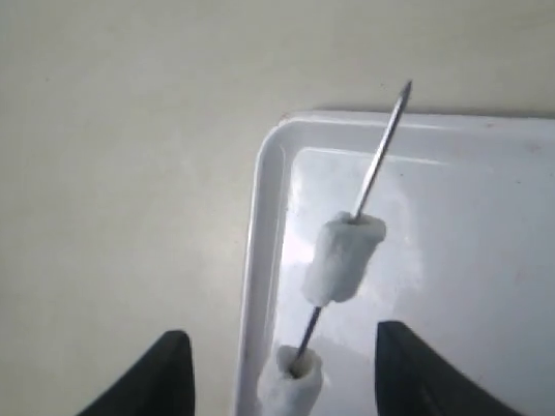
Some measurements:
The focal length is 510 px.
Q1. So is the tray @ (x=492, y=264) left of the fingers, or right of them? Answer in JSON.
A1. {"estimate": "right"}

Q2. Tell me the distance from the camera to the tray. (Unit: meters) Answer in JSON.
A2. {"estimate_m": 0.202}

